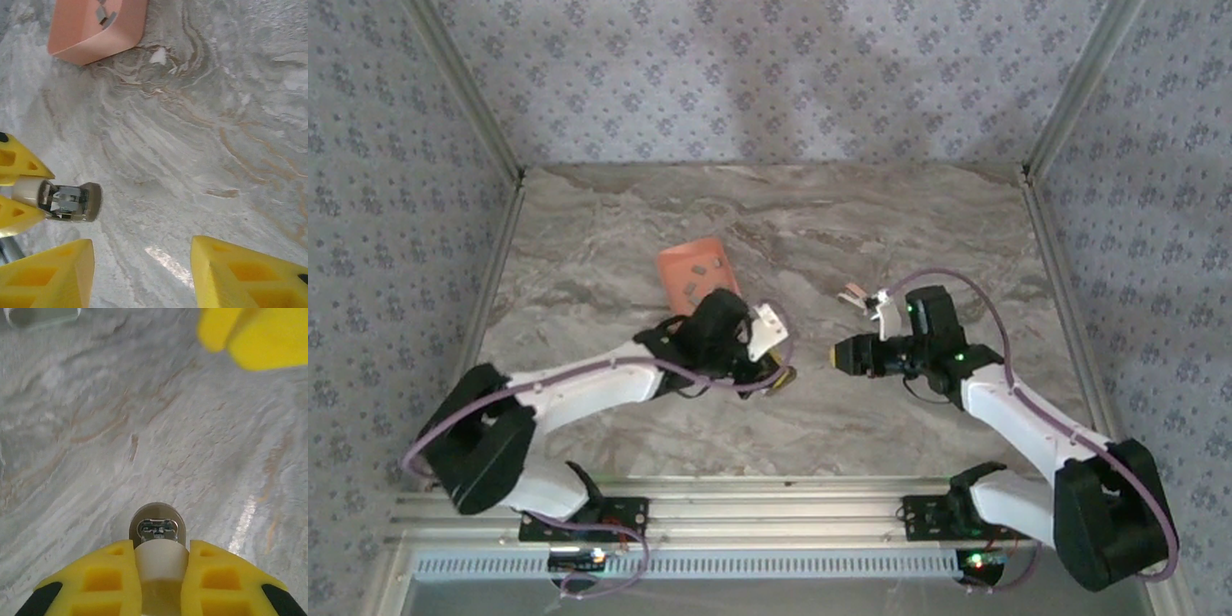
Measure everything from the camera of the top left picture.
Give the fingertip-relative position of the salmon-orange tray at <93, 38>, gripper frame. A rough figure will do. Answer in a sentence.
For the tool tip to get to the salmon-orange tray at <93, 38>, move it 47 mm to the left, 70 mm up and 212 mm forward.
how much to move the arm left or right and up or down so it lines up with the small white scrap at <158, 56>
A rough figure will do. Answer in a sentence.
The horizontal and vertical correction to target the small white scrap at <158, 56> is 18 mm to the right and 53 mm up.
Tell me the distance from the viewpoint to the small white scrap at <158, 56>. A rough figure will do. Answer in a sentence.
The small white scrap at <158, 56> appears at a camera distance of 251 mm.
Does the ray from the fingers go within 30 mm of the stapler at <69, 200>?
no
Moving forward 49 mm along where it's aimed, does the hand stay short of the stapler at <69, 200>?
yes
